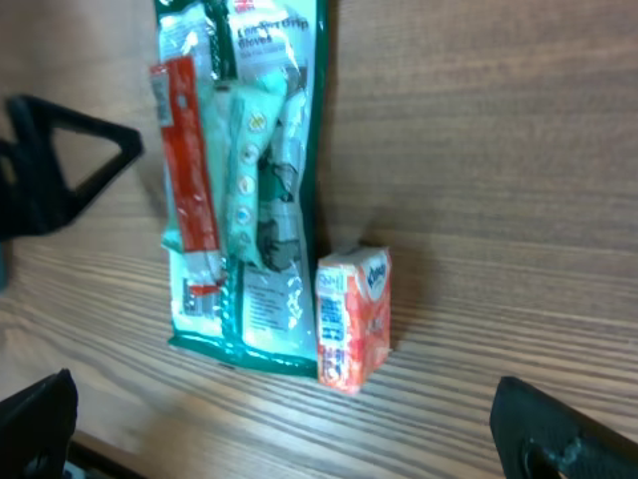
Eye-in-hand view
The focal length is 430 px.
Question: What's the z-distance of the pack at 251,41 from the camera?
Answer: 27.0 centimetres

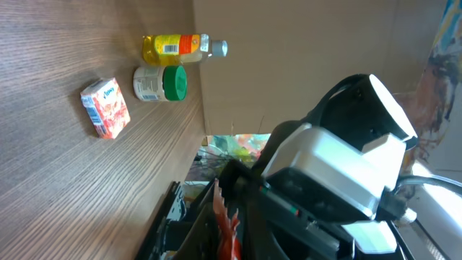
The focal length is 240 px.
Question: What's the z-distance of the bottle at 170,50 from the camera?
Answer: 45.2 centimetres

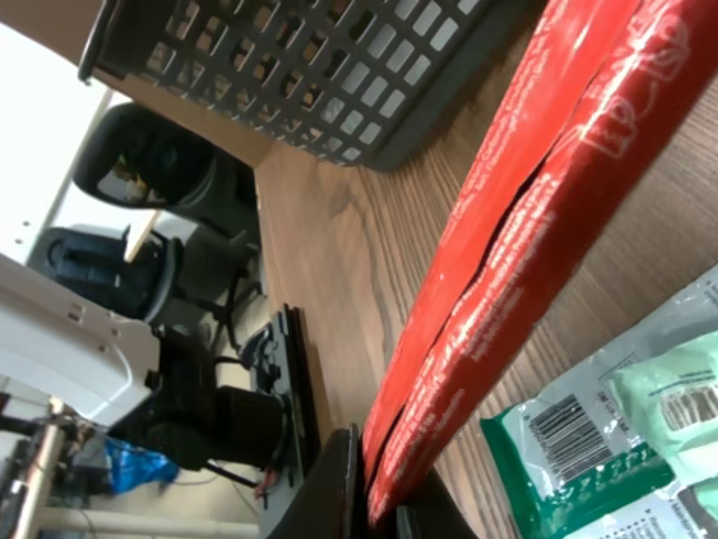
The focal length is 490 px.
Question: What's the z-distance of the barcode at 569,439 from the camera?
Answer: 25.1 centimetres

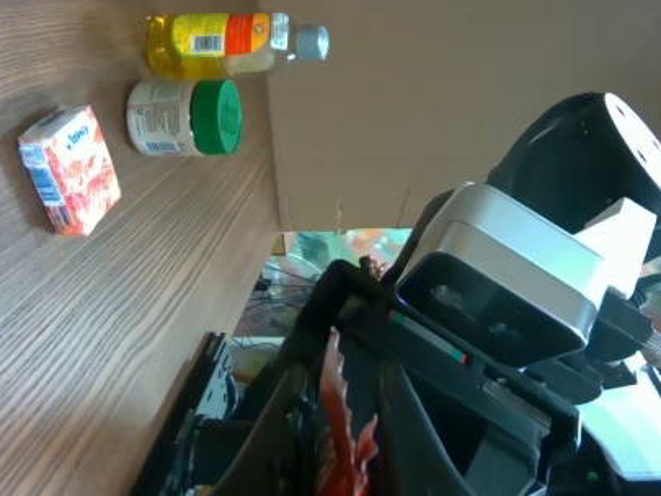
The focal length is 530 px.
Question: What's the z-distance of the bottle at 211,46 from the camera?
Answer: 47.7 centimetres

